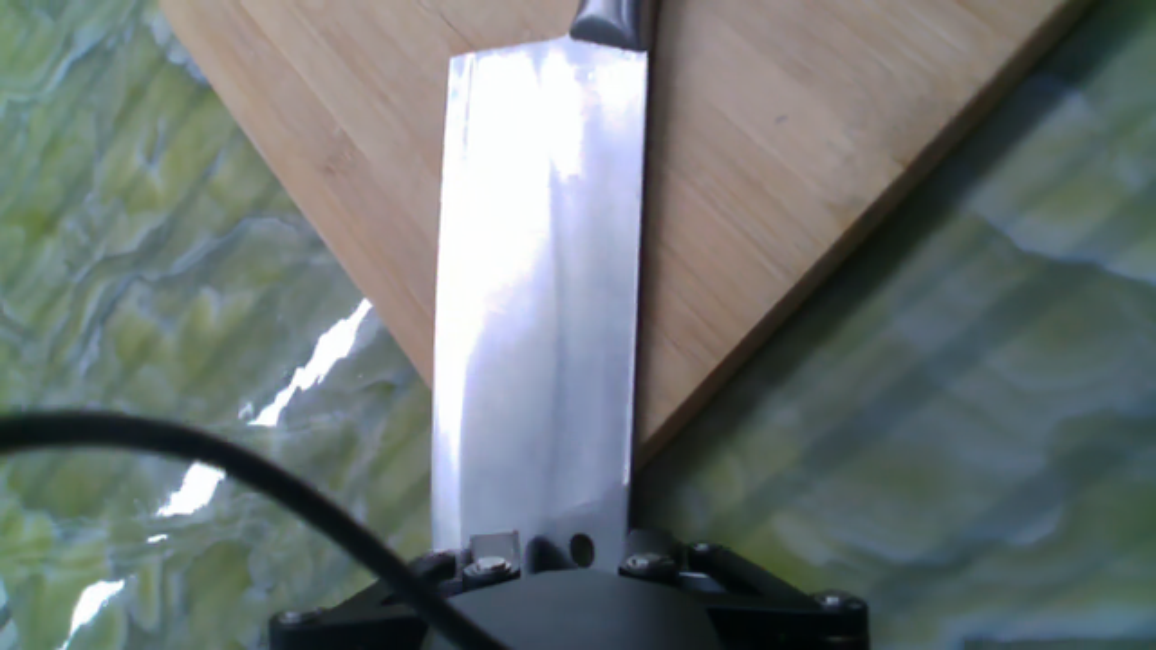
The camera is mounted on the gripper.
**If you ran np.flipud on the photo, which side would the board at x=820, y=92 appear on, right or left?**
Right

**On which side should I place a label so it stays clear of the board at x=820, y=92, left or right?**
Left

